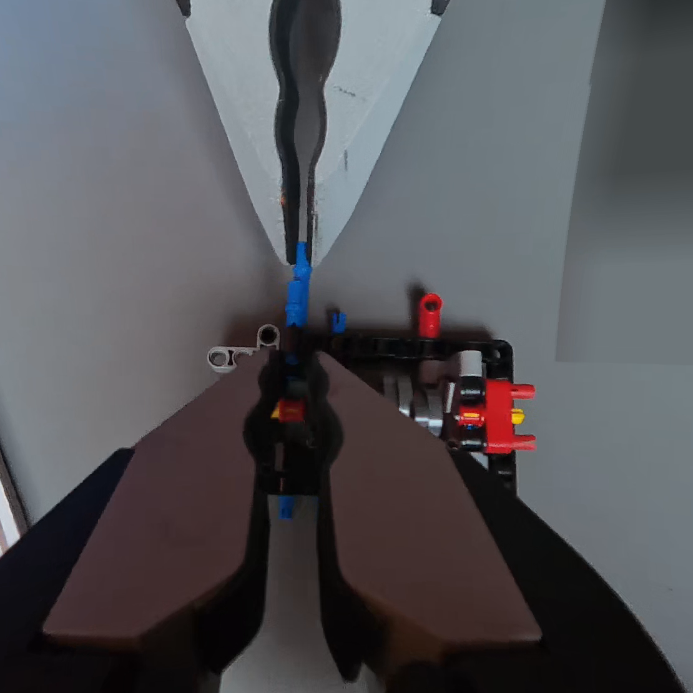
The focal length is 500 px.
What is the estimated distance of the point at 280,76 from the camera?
0.431 ft

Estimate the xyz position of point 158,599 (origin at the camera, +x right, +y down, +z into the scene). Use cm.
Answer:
(-2.6, 3.5, 6.2)

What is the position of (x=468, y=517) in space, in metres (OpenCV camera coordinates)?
(0.019, 0.028, 0.081)

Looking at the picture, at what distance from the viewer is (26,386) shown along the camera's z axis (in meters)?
0.161

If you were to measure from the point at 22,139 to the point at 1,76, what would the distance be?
2.7 centimetres

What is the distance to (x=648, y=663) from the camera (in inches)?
2.41

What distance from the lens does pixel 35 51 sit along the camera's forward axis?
0.633 ft

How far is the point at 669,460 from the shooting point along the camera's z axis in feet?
0.634

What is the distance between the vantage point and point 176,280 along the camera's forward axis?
7.08 inches

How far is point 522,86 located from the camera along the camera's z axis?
0.224 meters

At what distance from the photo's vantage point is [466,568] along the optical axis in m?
0.072

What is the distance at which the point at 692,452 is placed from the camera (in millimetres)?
195

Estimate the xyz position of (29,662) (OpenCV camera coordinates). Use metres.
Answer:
(-0.039, 0.039, 0.053)
